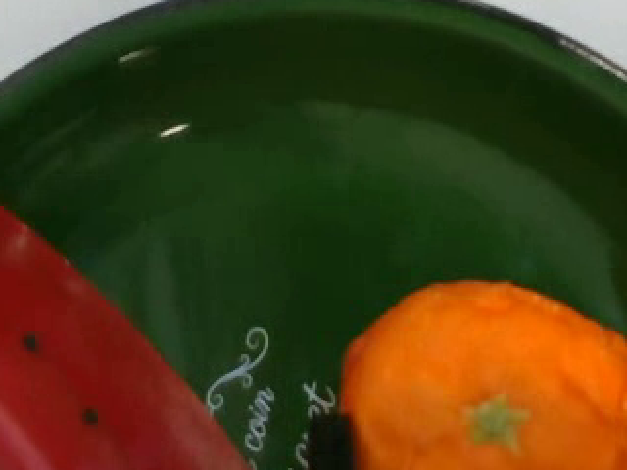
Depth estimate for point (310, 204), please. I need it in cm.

28.1 cm.

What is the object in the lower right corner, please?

An orange citrus fruit, like a mandarin

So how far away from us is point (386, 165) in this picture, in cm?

28.0 cm.

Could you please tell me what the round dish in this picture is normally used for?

It is normally used for holding or serving food.

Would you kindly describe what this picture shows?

A shiny dark green dish with pale decorative lettering holds an orange citrus fruit and a red item with black spots that looks like a slice of watermelon, on a whitish surface.

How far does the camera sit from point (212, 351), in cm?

27.5 cm.

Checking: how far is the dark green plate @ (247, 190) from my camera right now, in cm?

28.3 cm.

